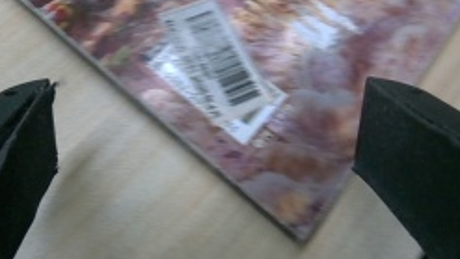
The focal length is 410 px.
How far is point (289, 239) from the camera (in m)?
0.101
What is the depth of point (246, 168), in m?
0.103
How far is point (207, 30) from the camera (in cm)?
12.2
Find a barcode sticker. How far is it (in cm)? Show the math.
Position in the image: (218, 71)
Edge pixels: (184, 74), (241, 46)
Size in pixels = √((241 - 184)² + (74 - 46)²) = 64 px
Actual size ≈ 1.9 cm
Depth = focal length · actual size / size in pixels = 410 · 1.9 / 64 = 12.2 cm
